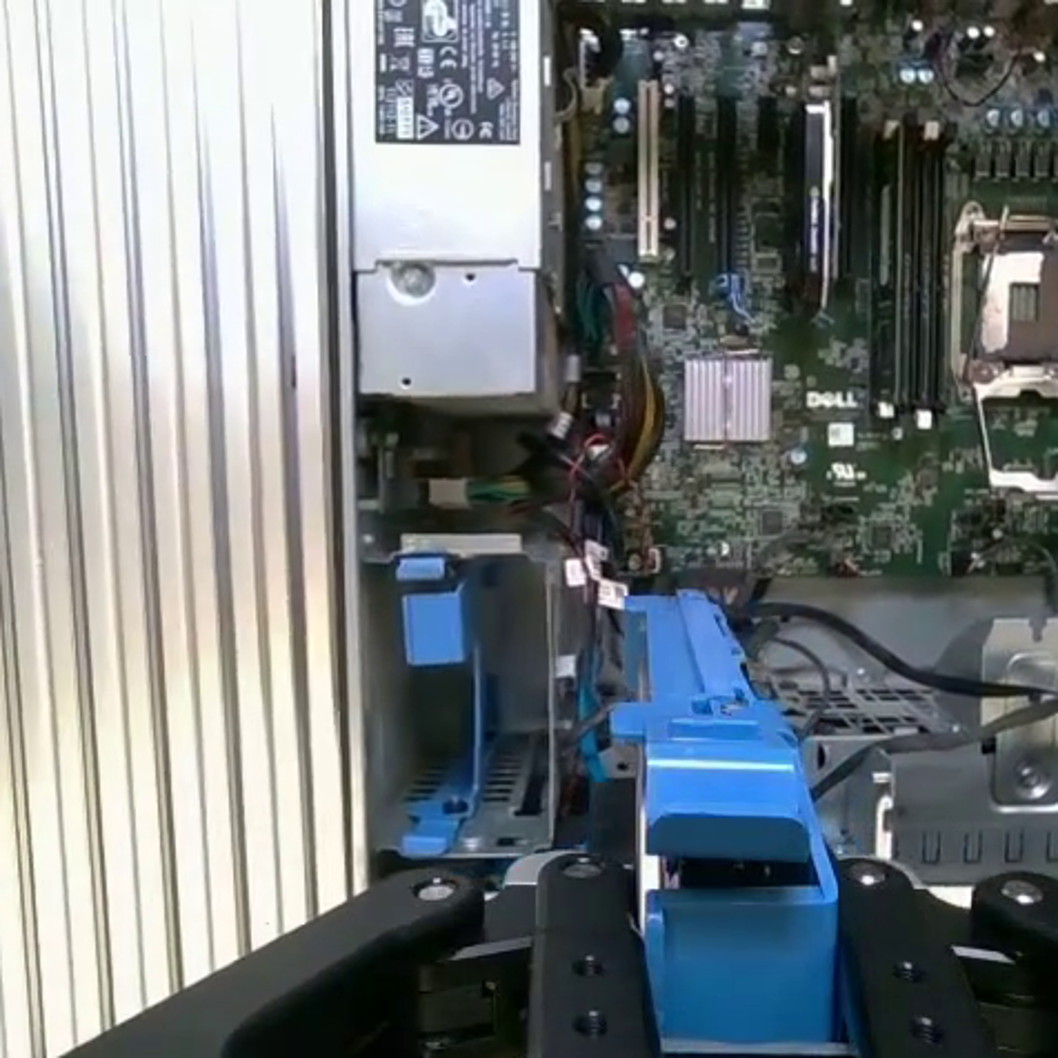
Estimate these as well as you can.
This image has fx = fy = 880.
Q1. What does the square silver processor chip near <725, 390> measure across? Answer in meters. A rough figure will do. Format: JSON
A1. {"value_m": 0.04}

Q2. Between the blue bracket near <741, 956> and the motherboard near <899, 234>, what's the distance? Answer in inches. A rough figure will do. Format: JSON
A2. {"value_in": 17}

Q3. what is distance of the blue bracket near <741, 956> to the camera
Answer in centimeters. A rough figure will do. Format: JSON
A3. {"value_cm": 10}

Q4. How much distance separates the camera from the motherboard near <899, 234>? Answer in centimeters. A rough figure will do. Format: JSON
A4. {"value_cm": 46}

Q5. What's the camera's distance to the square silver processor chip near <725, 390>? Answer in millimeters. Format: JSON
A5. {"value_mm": 463}

